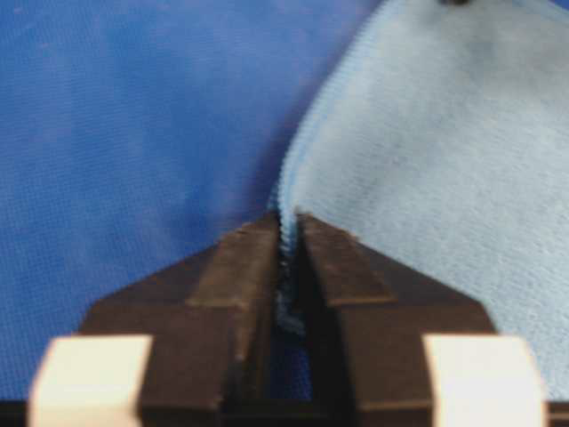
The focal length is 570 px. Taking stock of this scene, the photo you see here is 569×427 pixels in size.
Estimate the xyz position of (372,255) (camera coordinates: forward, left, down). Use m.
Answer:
(0.112, -0.020, 0.009)

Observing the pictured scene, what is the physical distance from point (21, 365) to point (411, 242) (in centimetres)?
11.0

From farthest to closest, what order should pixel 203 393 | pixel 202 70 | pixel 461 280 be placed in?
pixel 202 70 > pixel 461 280 > pixel 203 393

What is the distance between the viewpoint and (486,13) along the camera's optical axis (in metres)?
0.20

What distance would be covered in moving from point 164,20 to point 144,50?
1.3cm

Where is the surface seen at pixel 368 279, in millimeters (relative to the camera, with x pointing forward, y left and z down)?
(94, -16, 12)

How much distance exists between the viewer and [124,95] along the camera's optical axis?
179 millimetres

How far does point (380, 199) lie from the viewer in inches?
6.49

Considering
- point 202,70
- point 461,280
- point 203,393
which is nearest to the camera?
point 203,393

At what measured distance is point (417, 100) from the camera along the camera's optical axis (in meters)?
0.18

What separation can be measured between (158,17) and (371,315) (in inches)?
5.77

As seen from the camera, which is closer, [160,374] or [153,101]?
[160,374]

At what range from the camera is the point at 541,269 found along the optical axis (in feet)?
0.51

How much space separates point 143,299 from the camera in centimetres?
9.0

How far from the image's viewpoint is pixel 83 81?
0.18 m

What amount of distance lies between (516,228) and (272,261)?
0.259ft

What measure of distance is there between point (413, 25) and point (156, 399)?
16.5 centimetres

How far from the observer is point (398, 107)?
0.18 m

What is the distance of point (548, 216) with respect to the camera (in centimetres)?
16.3

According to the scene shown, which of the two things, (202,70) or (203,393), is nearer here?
(203,393)

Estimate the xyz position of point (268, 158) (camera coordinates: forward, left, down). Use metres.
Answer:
(0.172, 0.002, -0.016)

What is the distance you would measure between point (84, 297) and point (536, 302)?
12.3 centimetres

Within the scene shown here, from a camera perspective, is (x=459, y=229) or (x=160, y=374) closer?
(x=160, y=374)
